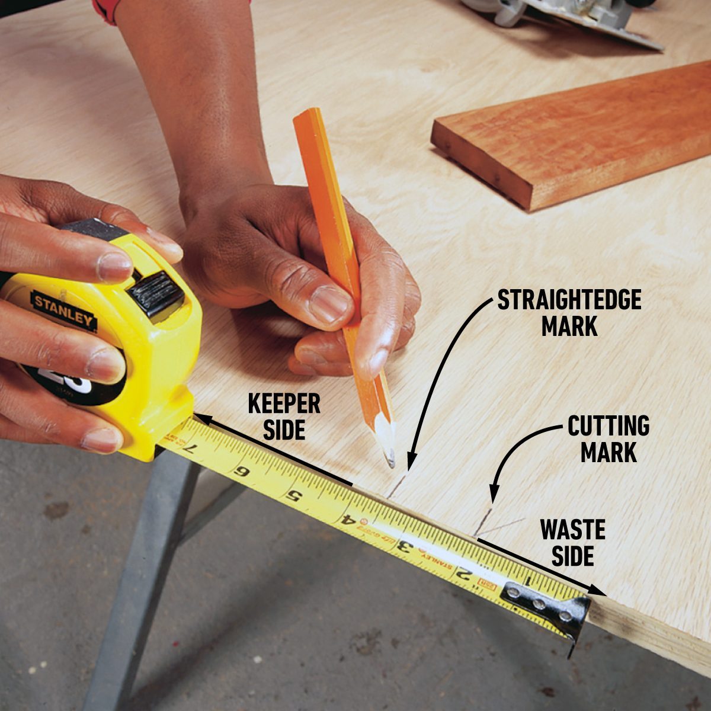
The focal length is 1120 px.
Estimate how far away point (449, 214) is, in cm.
61.7
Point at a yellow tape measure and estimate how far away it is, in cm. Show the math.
Position in the image: (387, 528)
Endpoints: (173, 432), (582, 617)
Span in pixels = sqrt((582 - 173)^2 + (617 - 432)^2) = 449 px
Real span ≈ 18.3 cm
Distance from the camera = focal length * real span / span in pixels = 1120 * 18.3 / 449 = 45.6 cm
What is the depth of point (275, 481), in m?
0.468
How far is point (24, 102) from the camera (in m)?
0.672
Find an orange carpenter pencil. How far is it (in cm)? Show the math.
Position in the image: (342, 265)
Endpoints: (305, 111), (390, 467)
Span in pixels = sqrt((390 - 305)^2 + (467 - 111)^2) = 366 px
Real span ≈ 15.5 cm
Distance from the camera = focal length * real span / span in pixels = 1120 * 15.5 / 366 = 47.4 cm
